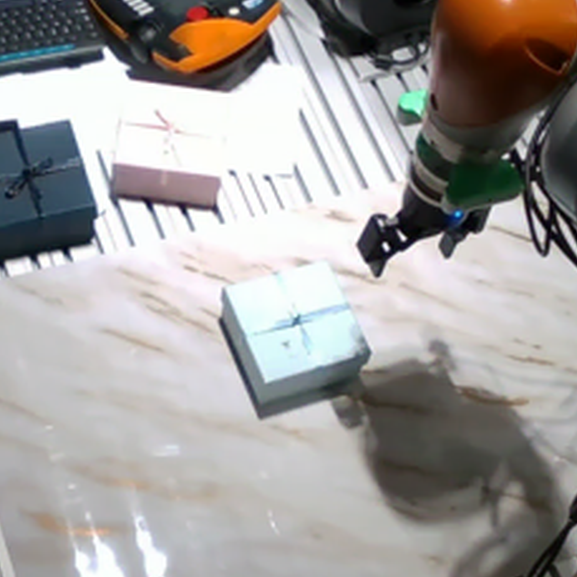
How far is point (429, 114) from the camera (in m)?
1.10
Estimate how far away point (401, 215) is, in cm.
124.6
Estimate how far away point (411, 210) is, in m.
1.22
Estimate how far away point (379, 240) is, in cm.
124.9
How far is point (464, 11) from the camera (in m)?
0.97
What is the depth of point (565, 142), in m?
0.88
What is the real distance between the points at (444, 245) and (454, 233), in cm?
6.3
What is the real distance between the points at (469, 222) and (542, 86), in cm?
32.3
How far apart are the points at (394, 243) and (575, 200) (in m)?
0.40
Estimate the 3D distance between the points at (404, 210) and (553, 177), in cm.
33.9
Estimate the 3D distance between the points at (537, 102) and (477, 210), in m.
0.27
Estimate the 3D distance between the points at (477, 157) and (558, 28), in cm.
16.5
